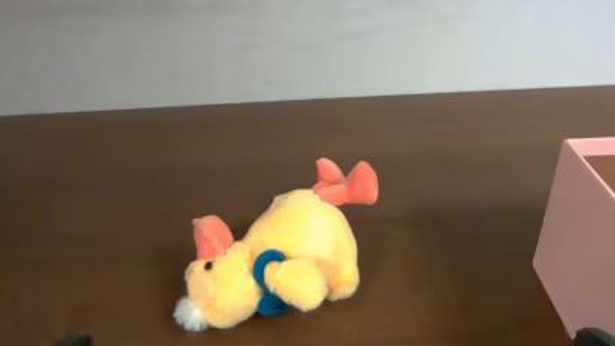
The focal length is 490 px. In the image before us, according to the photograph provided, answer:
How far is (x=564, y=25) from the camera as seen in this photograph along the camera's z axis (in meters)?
0.583

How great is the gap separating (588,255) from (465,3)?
39.2 cm

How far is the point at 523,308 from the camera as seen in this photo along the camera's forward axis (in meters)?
0.314

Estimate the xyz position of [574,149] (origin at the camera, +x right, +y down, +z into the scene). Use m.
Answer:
(0.160, -0.014, 0.285)

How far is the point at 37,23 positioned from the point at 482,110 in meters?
0.529

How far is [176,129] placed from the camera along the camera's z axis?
0.578 m

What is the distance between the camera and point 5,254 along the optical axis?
0.404m

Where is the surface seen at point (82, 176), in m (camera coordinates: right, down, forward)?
(-0.221, 0.004, 0.500)

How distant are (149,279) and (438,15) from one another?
1.428ft

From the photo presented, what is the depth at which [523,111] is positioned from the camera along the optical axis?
0.567 metres

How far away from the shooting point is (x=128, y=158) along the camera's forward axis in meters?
0.528

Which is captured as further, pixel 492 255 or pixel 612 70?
pixel 612 70

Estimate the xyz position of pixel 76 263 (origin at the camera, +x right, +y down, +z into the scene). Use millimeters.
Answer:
(-177, 70, 388)

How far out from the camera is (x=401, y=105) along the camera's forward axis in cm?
60.0

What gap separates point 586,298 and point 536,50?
0.418 metres

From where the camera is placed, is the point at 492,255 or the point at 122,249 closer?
the point at 492,255

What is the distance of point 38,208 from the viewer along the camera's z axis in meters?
0.457

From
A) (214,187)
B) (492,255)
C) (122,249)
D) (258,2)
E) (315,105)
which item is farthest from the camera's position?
(315,105)

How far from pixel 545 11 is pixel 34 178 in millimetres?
595

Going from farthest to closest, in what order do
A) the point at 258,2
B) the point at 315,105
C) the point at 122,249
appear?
the point at 315,105 → the point at 258,2 → the point at 122,249

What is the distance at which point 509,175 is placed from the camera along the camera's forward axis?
451 mm

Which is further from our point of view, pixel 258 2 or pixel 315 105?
pixel 315 105

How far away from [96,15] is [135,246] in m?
0.321
